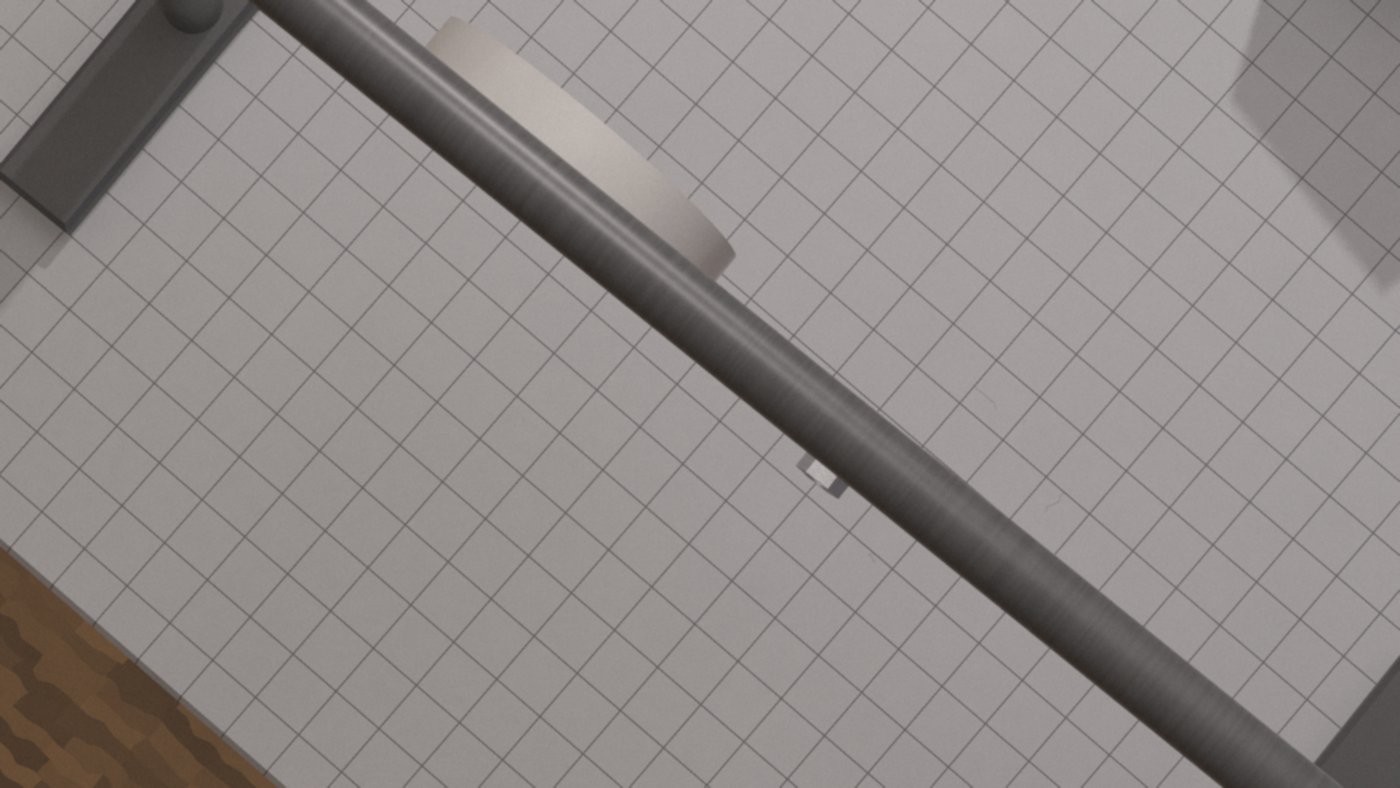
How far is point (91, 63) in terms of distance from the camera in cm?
149.2

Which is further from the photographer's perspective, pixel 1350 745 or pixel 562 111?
pixel 1350 745

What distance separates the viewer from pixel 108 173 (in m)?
1.489

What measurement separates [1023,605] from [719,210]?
335 millimetres

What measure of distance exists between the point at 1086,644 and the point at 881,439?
72mm

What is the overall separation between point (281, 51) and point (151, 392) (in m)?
0.114

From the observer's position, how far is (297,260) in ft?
4.916

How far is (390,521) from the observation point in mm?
1491

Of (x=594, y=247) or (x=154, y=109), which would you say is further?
(x=154, y=109)

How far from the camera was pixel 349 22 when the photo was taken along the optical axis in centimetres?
120.3

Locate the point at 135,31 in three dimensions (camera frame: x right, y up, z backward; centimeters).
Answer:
(-17.5, 11.3, -149.3)

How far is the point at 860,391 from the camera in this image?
58.84 inches

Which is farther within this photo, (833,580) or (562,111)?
(833,580)

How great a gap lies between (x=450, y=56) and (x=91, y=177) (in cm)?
27.9

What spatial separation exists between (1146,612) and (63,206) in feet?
1.175

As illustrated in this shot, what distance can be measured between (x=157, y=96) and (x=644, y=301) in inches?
13.29

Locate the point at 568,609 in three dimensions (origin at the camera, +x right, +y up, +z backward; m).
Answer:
(-0.041, -0.067, -1.488)

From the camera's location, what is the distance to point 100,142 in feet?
4.887

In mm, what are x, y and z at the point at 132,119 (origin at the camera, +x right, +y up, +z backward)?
(-176, 85, -1490)

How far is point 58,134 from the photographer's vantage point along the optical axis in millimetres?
1490

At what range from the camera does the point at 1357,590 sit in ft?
4.885
